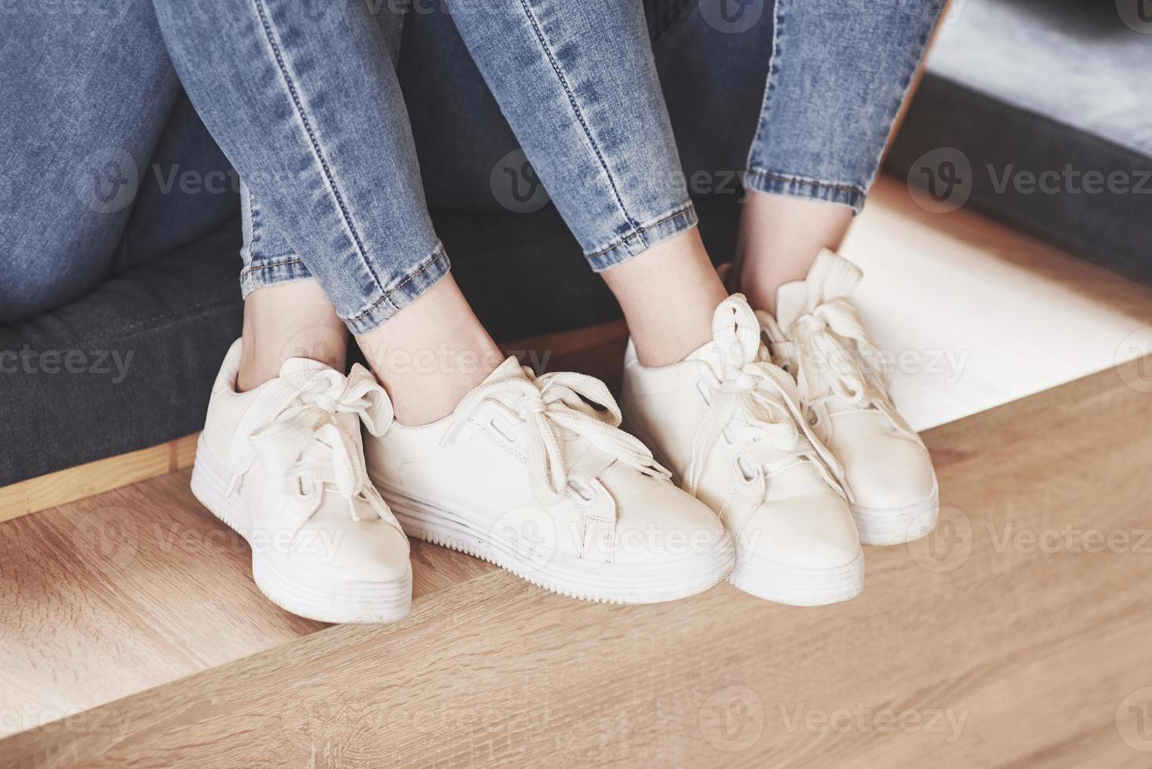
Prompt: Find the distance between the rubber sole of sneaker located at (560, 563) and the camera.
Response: 35.4 inches.

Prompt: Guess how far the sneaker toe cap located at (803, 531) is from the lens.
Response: 35.2 inches.

